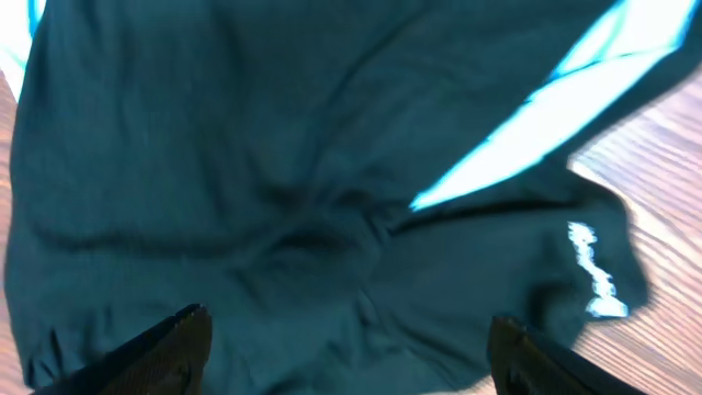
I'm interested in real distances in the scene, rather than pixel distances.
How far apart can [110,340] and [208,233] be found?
95 mm

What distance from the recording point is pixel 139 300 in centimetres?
20.1

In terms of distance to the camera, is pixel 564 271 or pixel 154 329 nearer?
pixel 154 329

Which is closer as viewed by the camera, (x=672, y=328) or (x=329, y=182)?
(x=329, y=182)

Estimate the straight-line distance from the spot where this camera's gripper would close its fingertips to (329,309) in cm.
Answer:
12.4

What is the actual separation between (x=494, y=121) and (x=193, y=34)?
6.29 inches

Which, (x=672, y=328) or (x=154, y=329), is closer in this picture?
(x=154, y=329)

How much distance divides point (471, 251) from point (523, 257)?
0.029 m

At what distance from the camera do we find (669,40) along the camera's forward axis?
0.181m

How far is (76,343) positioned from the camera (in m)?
0.211

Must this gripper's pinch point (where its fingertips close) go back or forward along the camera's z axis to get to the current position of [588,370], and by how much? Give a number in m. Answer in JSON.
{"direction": "back", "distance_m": 0.033}

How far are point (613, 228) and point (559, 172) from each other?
4.2cm

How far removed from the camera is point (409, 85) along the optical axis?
0.180 meters

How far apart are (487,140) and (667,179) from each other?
120 millimetres

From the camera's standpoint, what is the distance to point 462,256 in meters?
0.203

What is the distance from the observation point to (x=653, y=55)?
0.182 metres

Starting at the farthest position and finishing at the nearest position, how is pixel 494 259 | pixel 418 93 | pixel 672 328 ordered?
pixel 672 328 > pixel 494 259 > pixel 418 93

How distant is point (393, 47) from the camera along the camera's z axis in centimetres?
17.6

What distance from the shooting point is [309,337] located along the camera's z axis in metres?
0.221

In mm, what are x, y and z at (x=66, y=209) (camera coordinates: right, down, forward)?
(-154, 6, 189)

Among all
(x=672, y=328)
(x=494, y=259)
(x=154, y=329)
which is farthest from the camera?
(x=672, y=328)

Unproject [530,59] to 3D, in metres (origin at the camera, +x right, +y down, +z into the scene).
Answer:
(0.090, -0.070, 0.179)

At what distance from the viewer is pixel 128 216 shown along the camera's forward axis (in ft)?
0.616

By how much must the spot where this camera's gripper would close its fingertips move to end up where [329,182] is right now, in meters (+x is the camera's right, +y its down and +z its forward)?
(-0.011, -0.042, 0.096)

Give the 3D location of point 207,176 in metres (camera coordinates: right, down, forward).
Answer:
(-0.074, -0.011, 0.183)

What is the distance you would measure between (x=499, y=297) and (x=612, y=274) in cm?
6.2

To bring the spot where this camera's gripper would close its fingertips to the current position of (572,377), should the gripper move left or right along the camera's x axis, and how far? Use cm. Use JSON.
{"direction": "right", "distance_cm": 3.9}
